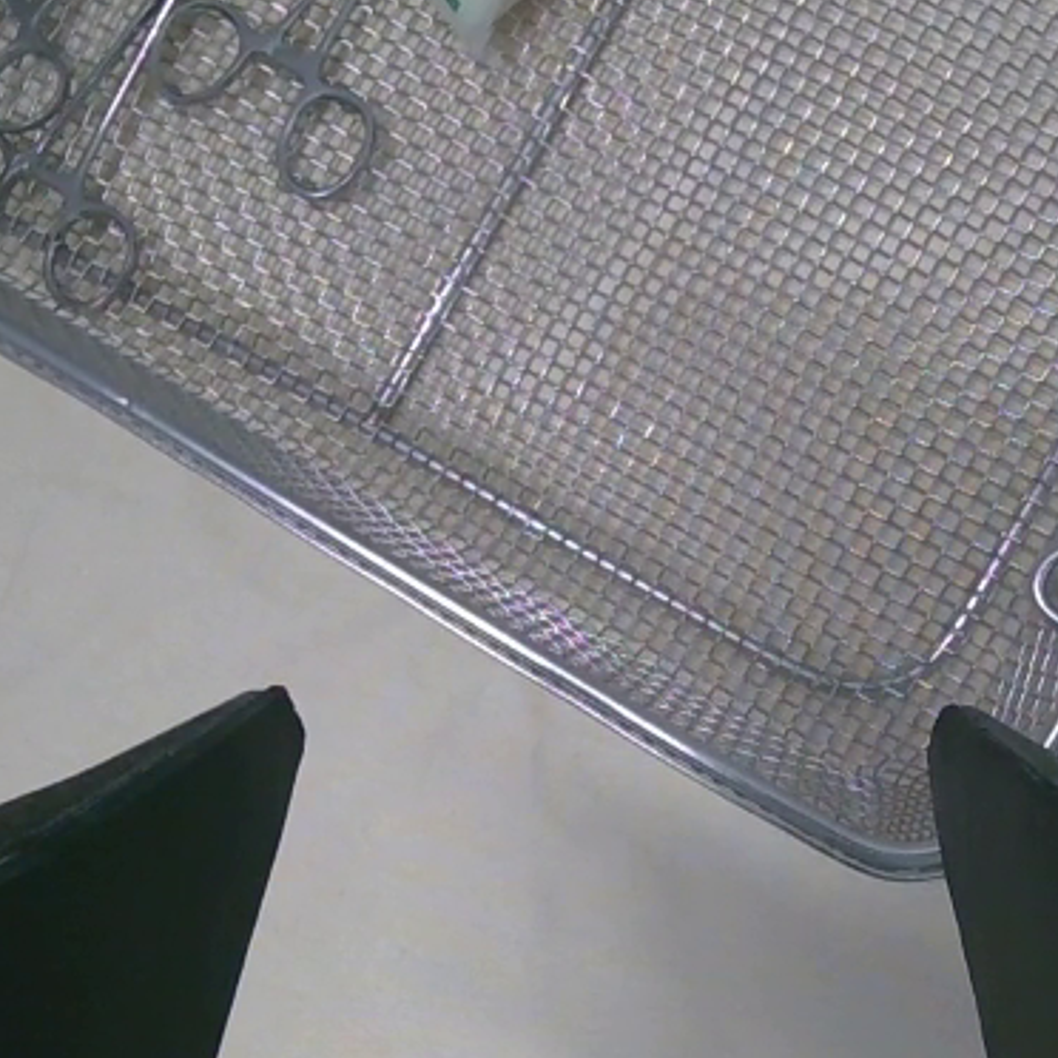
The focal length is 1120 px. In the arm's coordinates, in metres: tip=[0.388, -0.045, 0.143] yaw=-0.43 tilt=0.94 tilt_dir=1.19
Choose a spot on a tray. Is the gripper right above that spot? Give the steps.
Tray: at (786, 345)
Spot straight below the gripper: (648, 703)
Offset right in the picture ≈ 0.029 m
Offset up in the picture ≈ 0.086 m
Picture right, in the arm's axes = (cos(yaw), sin(yaw)) = (cos(-0.43), sin(-0.43)) = (0.909, -0.417)
Picture up, in the arm's axes = (-sin(yaw), cos(yaw)) = (0.417, 0.909)
Move = offset right × picture right + offset up × picture up = 0.029 × (0.909, -0.417) + 0.086 × (0.417, 0.909) = (0.062, 0.066) m
New position = tip + move = (0.388, -0.045) + (0.062, 0.066) = (0.450, 0.021) m
Length of the move = √(0.062² + 0.066²) = 0.091 m
Lined up (within 0.02 m)? 0.091 ≥ 0.02, so no
